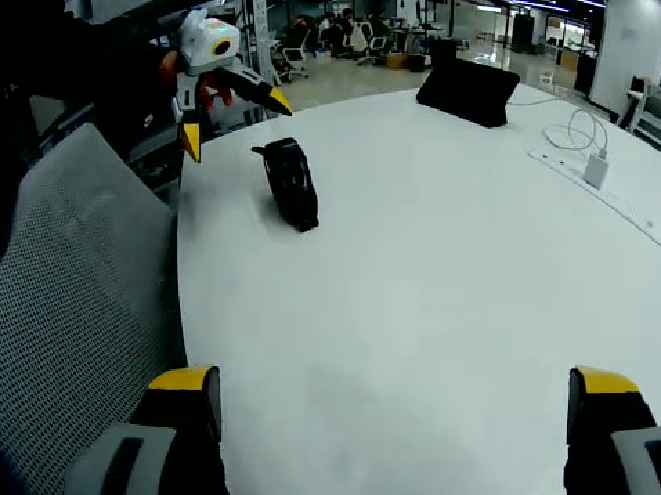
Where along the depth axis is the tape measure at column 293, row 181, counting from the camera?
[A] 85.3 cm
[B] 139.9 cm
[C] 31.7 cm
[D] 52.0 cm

[C]

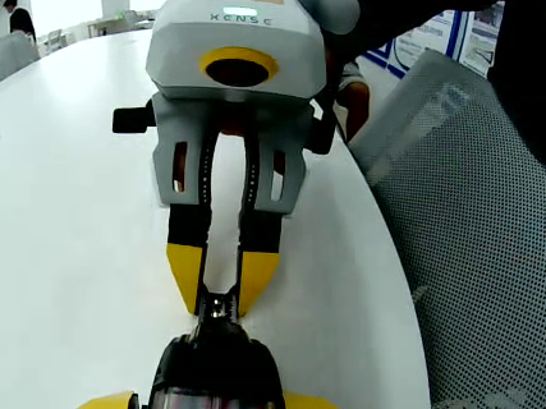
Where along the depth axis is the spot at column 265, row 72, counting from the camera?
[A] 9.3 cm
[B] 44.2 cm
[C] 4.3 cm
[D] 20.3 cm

[A]

